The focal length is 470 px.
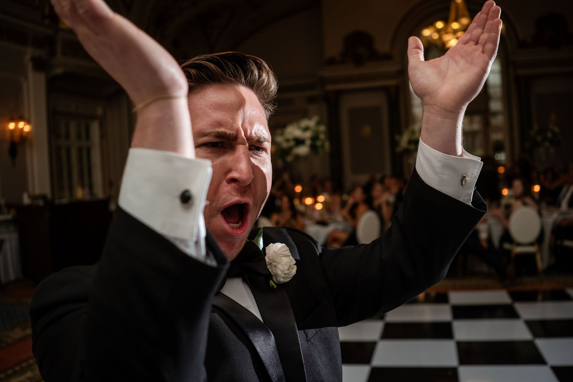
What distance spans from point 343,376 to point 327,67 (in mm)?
9875

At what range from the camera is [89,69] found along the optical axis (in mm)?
9125

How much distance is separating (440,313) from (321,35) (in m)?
10.3

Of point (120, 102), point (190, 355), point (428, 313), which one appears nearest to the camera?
point (190, 355)

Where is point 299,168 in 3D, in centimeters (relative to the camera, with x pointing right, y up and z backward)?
(37, 63, -1312)

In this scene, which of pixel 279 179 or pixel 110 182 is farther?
pixel 110 182

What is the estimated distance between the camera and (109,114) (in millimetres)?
10672

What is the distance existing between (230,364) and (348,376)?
253 cm

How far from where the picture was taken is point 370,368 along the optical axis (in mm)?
3229

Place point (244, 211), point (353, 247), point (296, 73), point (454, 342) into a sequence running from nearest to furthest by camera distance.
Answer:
point (244, 211) < point (353, 247) < point (454, 342) < point (296, 73)

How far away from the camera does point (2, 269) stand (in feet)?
21.1

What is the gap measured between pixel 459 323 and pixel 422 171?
3.56 metres

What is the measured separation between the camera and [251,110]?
952mm

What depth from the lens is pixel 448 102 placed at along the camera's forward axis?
87 centimetres

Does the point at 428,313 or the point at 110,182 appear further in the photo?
the point at 110,182

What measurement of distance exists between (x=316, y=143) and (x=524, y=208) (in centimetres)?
284

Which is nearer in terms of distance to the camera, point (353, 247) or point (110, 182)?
point (353, 247)

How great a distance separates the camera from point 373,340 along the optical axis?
3.85 meters

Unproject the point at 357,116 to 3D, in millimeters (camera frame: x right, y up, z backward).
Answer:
(1809, 1899, -11984)

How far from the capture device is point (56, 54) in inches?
345

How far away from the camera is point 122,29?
51 cm

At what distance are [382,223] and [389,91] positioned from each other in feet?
20.0

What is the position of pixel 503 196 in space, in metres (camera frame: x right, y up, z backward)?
(3.44, -0.09, -7.42)
